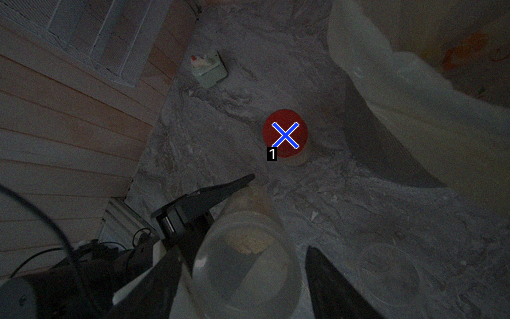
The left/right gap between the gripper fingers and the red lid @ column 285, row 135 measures 6 cm right.
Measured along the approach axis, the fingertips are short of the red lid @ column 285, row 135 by 20 cm.
